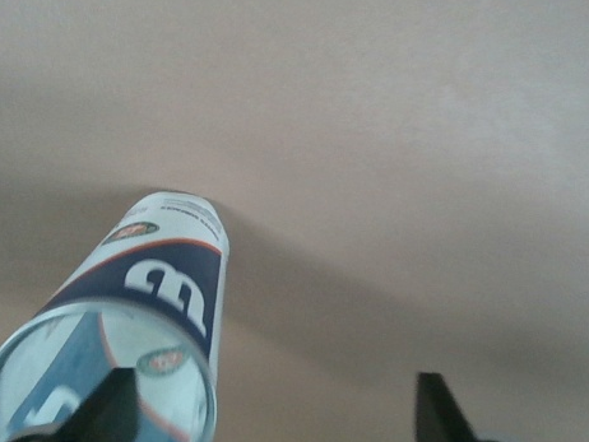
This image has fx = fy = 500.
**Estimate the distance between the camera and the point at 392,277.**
Approximately 38.7 cm.

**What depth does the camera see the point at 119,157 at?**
Approximately 34.6 cm.

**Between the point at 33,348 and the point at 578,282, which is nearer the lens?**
The point at 33,348.

